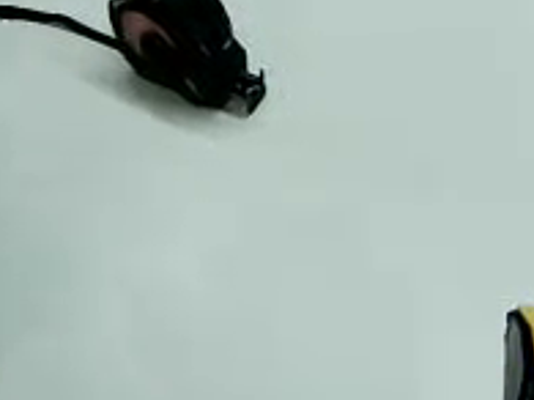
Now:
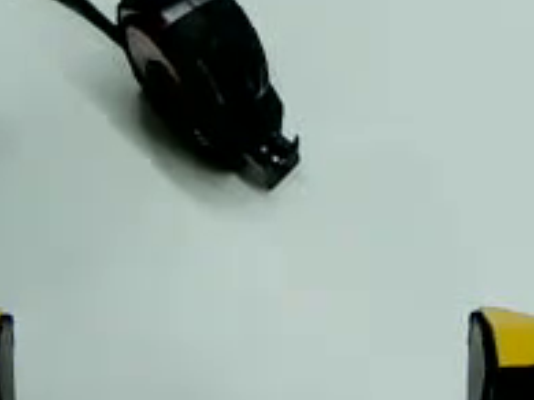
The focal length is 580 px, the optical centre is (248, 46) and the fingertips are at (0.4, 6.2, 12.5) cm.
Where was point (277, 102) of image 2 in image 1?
[241, 49]
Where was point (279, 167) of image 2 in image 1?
[253, 96]
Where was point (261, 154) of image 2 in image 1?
[238, 89]
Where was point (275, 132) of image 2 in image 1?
[243, 72]
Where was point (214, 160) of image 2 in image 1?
[203, 101]
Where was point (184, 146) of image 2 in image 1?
[178, 95]
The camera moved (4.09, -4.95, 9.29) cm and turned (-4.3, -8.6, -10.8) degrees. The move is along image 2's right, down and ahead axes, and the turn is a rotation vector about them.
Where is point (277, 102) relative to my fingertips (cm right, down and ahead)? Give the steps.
In image 1: (241, 49)
Lens distortion: small
Without the rotation = (241, 49) rotated by (4.3, 8.6, 10.8) degrees = (332, 12)
Parallax in y = 12 − 102 = -90 px
Pixels from centre = 12 − 46 = -34 px
Depth = (focal length × move down − pixels from centre × move ahead) / parallax = (580 × (-4.95) − (-34) × 9.29) / (-90) = (-2871 − (-315.86)) / (-90) = -2555.14 / (-90) = 28.4 cm
Right of the camera = (x − centre x) × depth / focal length = (277 − 248) × 28.4 / 580 = 1.4 cm
Down from the camera = (y − centre y) × depth / focal length = (102 − 46) × 28.4 / 580 = 2.7 cm
Offset = (right, down, depth) − fingertips = (1.4, 2.7, 28.4) − (0.4, 6.2, 12.5) = (1.0, -3.5, 15.9) cm
Between the fingers? no
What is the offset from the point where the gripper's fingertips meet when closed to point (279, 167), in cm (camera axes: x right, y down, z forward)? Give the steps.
In image 1: (253, 96)
Lens distortion: small
Without the rotation = (253, 96) rotated by (4.3, 8.6, 10.8) degrees = (335, 61)
Parallax in y = 61 − 167 = -106 px
Pixels from centre = 61 − 46 = 15 px
Depth = (focal length × move down − pixels from centre × move ahead) / parallax = (580 × (-4.95) − 15 × 9.29) / (-106) = (-2871 − 139.35) / (-106) = -3010.35 / (-106) = 28.4 cm
Right of the camera = (x − centre x) × depth / focal length = (279 − 248) × 28.4 / 580 = 1.5 cm
Down from the camera = (y − centre y) × depth / focal length = (167 − 46) × 28.4 / 580 = 5.9 cm
Offset = (right, down, depth) − fingertips = (1.5, 5.9, 28.4) − (0.4, 6.2, 12.5) = (1.1, -0.3, 15.9) cm
Between the fingers? no
